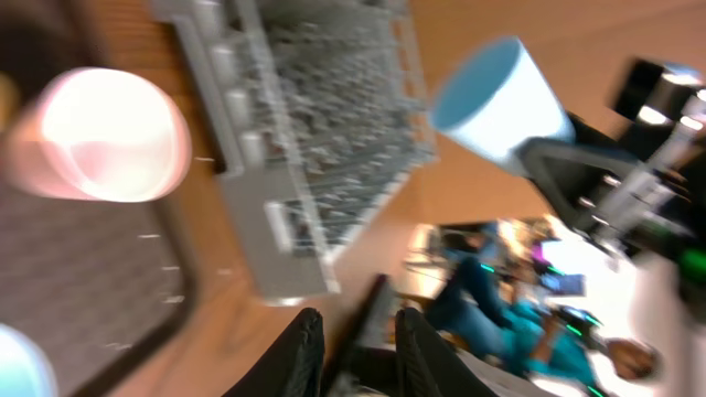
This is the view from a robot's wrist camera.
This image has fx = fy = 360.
Operator: Along the approach direction, how far is the light blue cup at [496, 108] past the fingertips in cm? Just the number.
Robot: 14.7
Operator: how far left-right is the light blue cup at [496, 108] relative to the hand
Measure in cm. Just the number. Use signs: + is right.
Robot: 8.6
Operator: Homework: in the wrist camera image, how far above or below the gripper axis is the light blue cup at [496, 108] in cm? Just the number. Positive means down.
Robot: -2.6
